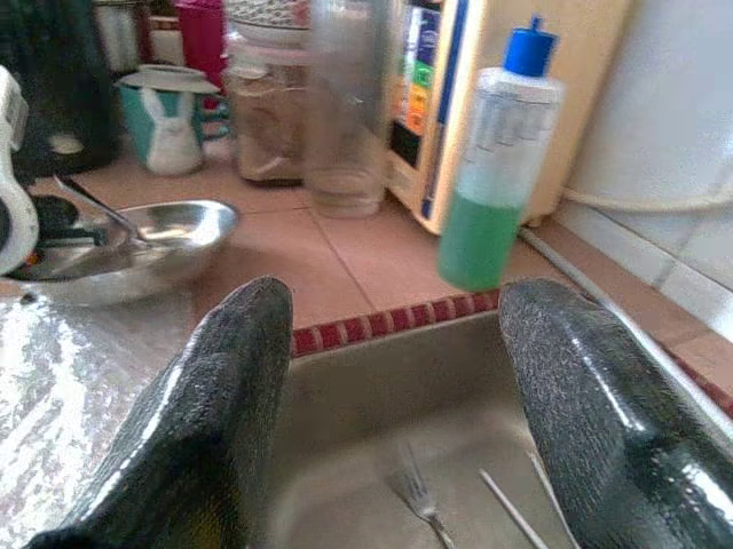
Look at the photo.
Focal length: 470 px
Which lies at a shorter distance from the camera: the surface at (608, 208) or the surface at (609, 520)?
surface at (609, 520)

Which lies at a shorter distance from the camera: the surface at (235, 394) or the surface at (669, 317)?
surface at (235, 394)

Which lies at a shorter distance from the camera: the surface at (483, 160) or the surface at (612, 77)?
surface at (483, 160)

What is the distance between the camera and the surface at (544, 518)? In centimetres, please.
40.1

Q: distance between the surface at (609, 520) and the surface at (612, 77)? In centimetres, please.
47.8

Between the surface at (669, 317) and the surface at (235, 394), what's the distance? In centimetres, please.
44.0

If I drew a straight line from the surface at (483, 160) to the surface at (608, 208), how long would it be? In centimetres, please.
19.8

